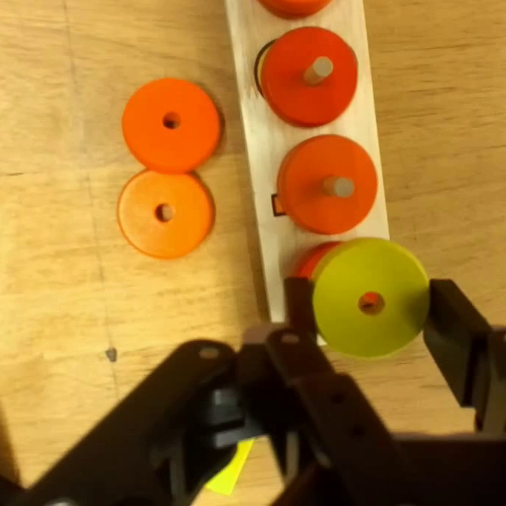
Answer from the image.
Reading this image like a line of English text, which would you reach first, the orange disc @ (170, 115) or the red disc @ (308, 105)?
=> the orange disc
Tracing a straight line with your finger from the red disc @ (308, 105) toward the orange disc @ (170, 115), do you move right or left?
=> left
